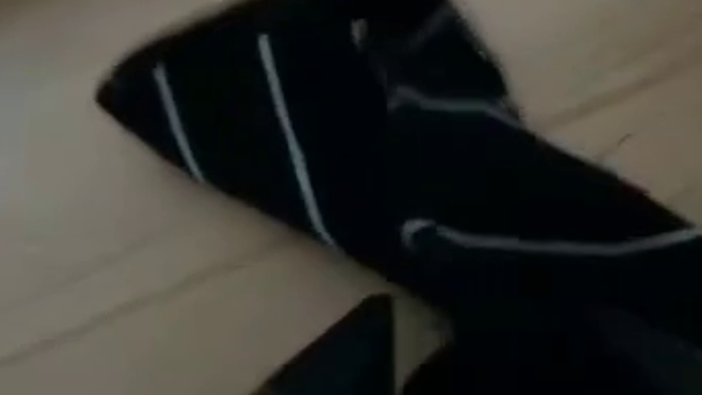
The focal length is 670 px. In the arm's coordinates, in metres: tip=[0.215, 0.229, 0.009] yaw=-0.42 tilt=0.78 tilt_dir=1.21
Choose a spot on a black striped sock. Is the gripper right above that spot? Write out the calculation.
Black striped sock: at (462, 229)
Going straight down, the gripper lands at: (486, 333)
Gap right in the picture: about -0.004 m
Gap up in the picture: about 0.018 m
Picture right, in the arm's axes = (cos(yaw), sin(yaw)) = (cos(-0.42), sin(-0.42)) = (0.913, -0.408)
Picture up, in the arm's axes = (-sin(yaw), cos(yaw)) = (0.408, 0.913)
Move = gap right * picture right + gap up * picture up = -0.004 * (0.913, -0.408) + 0.018 * (0.408, 0.913) = (0.004, 0.018) m
New position = tip + move = (0.215, 0.229) + (0.004, 0.018) = (0.219, 0.247) m
Length of the move = sqrt(0.004^2 + 0.018^2) = 0.018 m
Lined up (within 0.02 m)? 0.018 < 0.02, so yes
